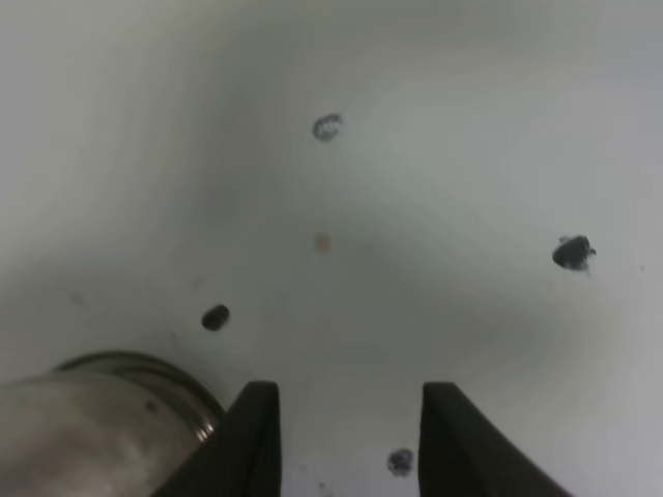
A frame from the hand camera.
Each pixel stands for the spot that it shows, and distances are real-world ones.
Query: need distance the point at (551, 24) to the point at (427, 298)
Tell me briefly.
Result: Looks like 8.2 cm.
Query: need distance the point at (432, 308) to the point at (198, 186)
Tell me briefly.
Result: Looks like 8.8 cm.
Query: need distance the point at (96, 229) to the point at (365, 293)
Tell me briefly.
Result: Looks like 10.4 cm.
